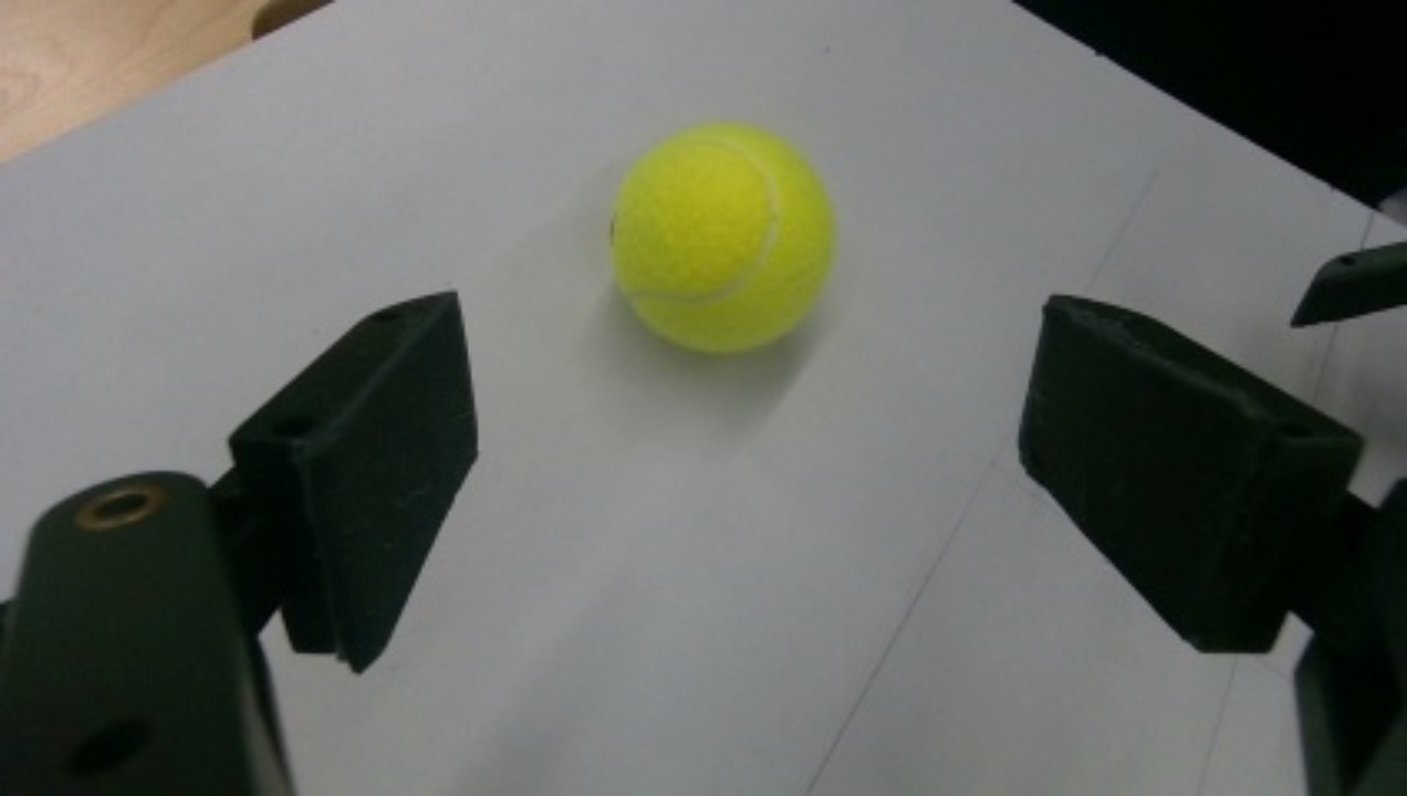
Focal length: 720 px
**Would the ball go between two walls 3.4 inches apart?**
Yes

